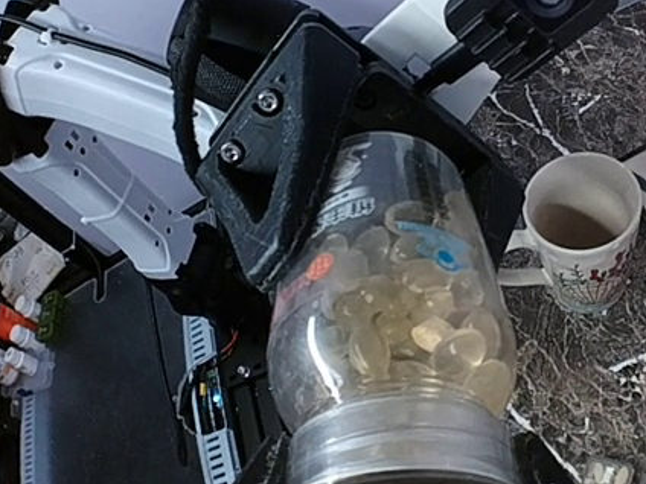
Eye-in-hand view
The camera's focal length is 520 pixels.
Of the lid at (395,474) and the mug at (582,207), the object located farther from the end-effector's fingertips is the mug.
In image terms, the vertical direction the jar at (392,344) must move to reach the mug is up.
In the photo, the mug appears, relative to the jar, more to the right.
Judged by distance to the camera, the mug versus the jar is farther.
